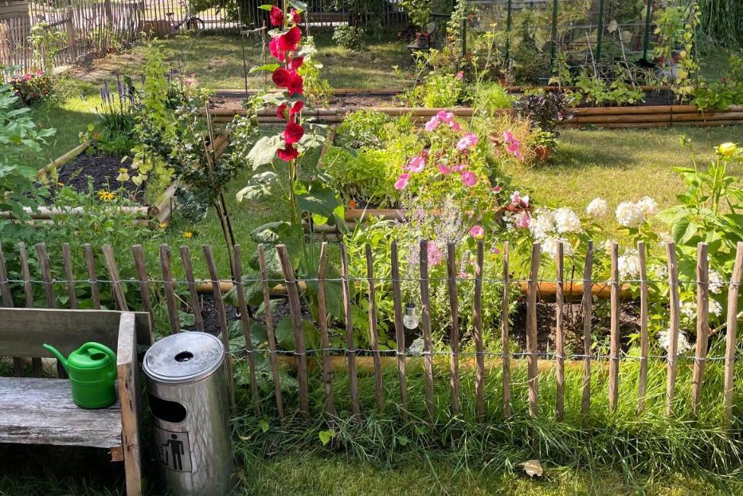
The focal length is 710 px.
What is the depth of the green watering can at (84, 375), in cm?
253.3
